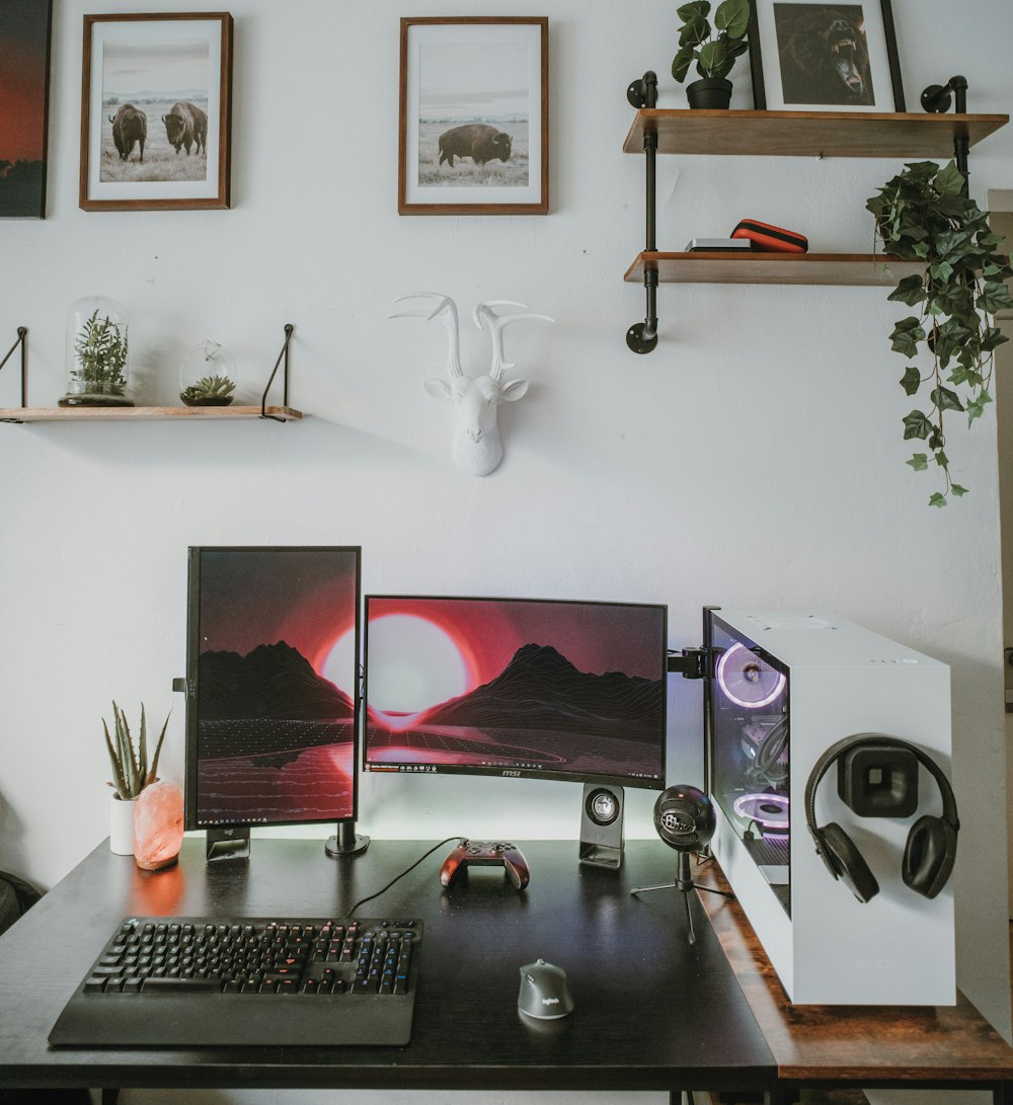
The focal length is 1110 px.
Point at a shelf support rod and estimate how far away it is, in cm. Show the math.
Location: (648, 326)
Edge pixels: (646, 350), (648, 70)
Size in pixels = sqrt((648 - 646)**2 + (350 - 70)**2) = 280 px
True size ~ 51.8 cm
Depth = focal length * true size / size in pixels = 1110 * 51.8 / 280 = 205.3 cm
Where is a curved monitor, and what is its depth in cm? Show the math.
Location: (517, 688)
Edge pixels: (367, 679), (663, 699)
Size in pixels = sqrt((663 - 367)**2 + (699 - 679)**2) = 297 px
True size ~ 52.5 cm
Depth = focal length * true size / size in pixels = 1110 * 52.5 / 297 = 196.2 cm
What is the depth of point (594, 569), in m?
2.147
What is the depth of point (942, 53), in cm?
211.4
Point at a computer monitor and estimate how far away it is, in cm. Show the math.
Location: (271, 690)
Edge pixels: (269, 824), (277, 548)
Size in pixels = sqrt((277 - 269)**2 + (824 - 548)**2) = 276 px
True size ~ 48.7 cm
Depth = focal length * true size / size in pixels = 1110 * 48.7 / 276 = 195.9 cm
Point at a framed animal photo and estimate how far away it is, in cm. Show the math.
Location: (155, 111)
Edge pixels: (148, 209), (163, 14)
Size in pixels = sqrt((163 - 148)**2 + (209 - 14)**2) = 196 px
True size ~ 37.5 cm
Depth = focal length * true size / size in pixels = 1110 * 37.5 / 196 = 212.4 cm
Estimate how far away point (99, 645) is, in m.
2.177
